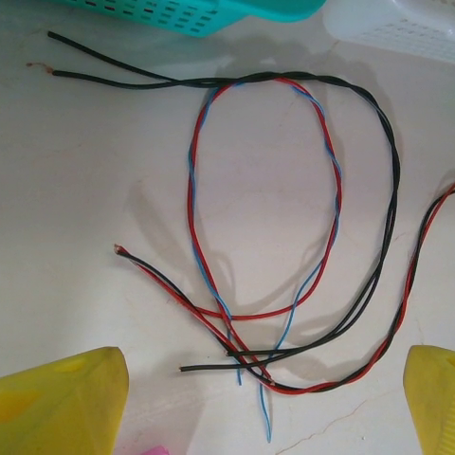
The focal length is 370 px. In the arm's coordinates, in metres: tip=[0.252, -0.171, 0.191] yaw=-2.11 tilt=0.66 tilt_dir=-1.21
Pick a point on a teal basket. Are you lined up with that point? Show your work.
Teal basket: pixel (196, 18)
Going straight down, the gripper lands at: (153, 292)
Offset right in the picture ≈ 0.016 m
Offset up in the picture ≈ 0.167 m
Picture right, in the arm's axes = (cos(yaw), sin(yaw)) = (cos(-2.11), sin(-2.11)) = (-0.513, -0.858)
Picture up, in the arm's axes = (-sin(yaw), cos(yaw)) = (0.858, -0.513)
Move = offset right × picture right + offset up × picture up = 0.016 × (-0.513, -0.858) + 0.167 × (0.858, -0.513) = (0.135, -0.099) m
Target = tip + move = (0.252, -0.171) + (0.135, -0.099) = (0.387, -0.270) m
Length of the move = √(0.135² + (-0.099)²) = 0.167 m
Lined up (within 0.02 m)? 0.167 ≥ 0.02, so no
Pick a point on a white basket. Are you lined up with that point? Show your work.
White basket: pixel (445, 30)
Going straight down, the gripper lands at: (153, 292)
Offset right in the picture ≈ 0.155 m
Offset up in the picture ≈ 0.159 m
Picture right, in the arm's axes = (cos(yaw), sin(yaw)) = (cos(-2.11), sin(-2.11)) = (-0.513, -0.858)
Picture up, in the arm's axes = (-sin(yaw), cos(yaw)) = (0.858, -0.513)
Move = offset right × picture right + offset up × picture up = 0.155 × (-0.513, -0.858) + 0.159 × (0.858, -0.513) = (0.057, -0.215) m
Target = tip + move = (0.252, -0.171) + (0.057, -0.215) = (0.309, -0.386) m
Length of the move = √(0.057² + (-0.215)²) = 0.222 m
Lined up (within 0.02 m)? 0.222 ≥ 0.02, so no
